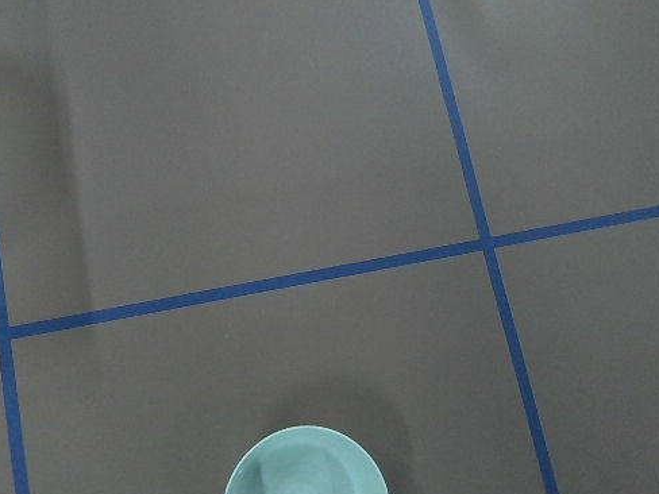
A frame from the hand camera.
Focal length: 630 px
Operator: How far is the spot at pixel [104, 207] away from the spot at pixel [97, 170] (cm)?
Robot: 3.1 centimetres
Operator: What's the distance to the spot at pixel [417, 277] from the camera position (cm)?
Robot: 53.0 centimetres
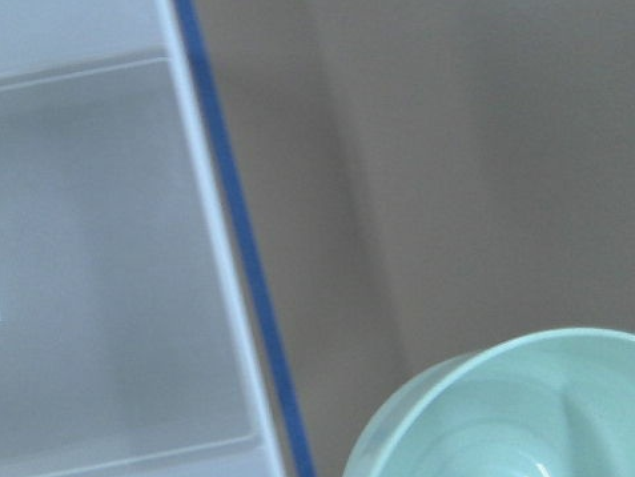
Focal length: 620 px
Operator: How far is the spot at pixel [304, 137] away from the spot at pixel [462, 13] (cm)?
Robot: 10.8 centimetres
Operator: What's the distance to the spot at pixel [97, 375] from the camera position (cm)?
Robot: 32.6 centimetres
